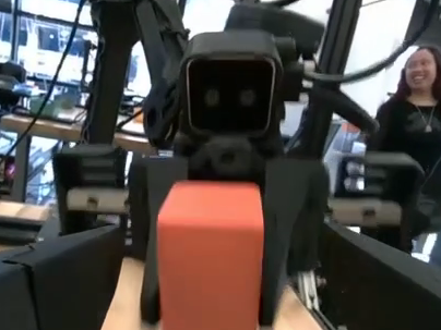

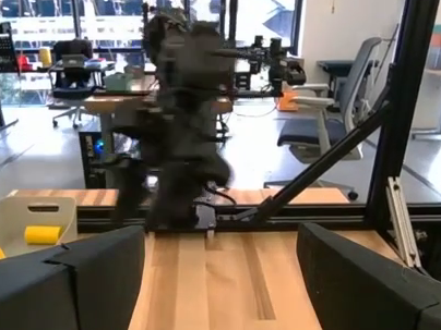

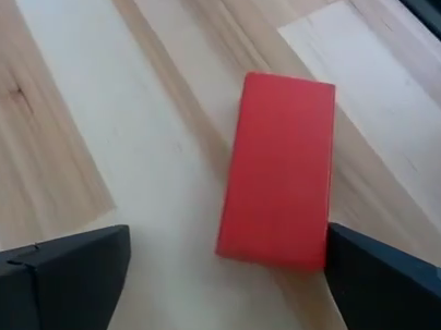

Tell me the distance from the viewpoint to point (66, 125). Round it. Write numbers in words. twelve centimetres
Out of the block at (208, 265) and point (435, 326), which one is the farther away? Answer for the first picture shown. the block at (208, 265)
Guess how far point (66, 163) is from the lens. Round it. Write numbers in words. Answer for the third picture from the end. seventeen centimetres
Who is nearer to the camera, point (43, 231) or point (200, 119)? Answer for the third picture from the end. point (200, 119)
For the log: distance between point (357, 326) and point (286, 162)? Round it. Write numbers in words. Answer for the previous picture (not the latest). two hundred eighty-five centimetres
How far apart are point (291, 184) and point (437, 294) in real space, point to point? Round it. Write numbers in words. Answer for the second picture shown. fifty-nine centimetres
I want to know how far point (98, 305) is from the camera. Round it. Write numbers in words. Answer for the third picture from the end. eight centimetres
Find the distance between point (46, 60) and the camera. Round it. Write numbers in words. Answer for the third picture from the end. three hundred fifty-seven centimetres
